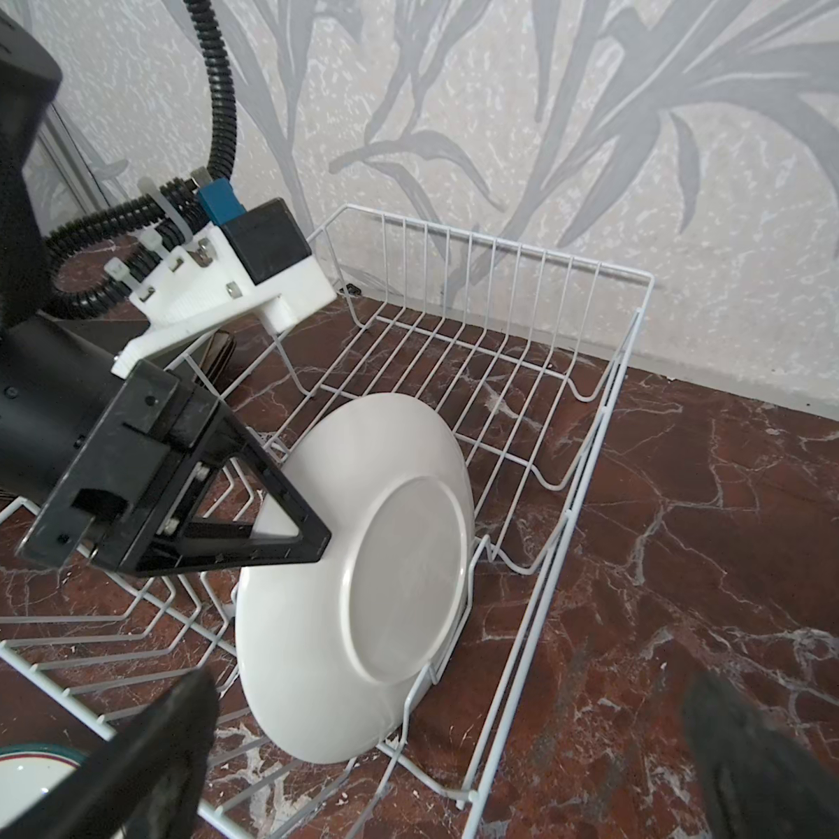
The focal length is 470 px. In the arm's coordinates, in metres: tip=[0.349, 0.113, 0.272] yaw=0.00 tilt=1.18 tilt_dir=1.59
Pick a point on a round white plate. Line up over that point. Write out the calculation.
Round white plate: at (346, 621)
Going straight down, the gripper lands at: (458, 805)
Error right in the image ≈ -0.052 m
Error up in the image ≈ 0.061 m
Image right, in the arm's axes = (cos(yaw), sin(yaw)) = (cos(0.00), sin(0.00)) = (1.000, 0.000)
Image up, in the arm's axes = (-sin(yaw), cos(yaw)) = (0.000, 1.000)
Move = error right · image right + error up · image up = -0.052 · (1.000, 0.000) + 0.061 · (0.000, 1.000) = (-0.052, 0.061) m
Target = tip + move = (0.349, 0.113) + (-0.052, 0.061) = (0.297, 0.174) m
Length of the move = √((-0.052)² + 0.061²) = 0.080 m
Lined up already (within 0.02 m)? 0.080 ≥ 0.02, so no
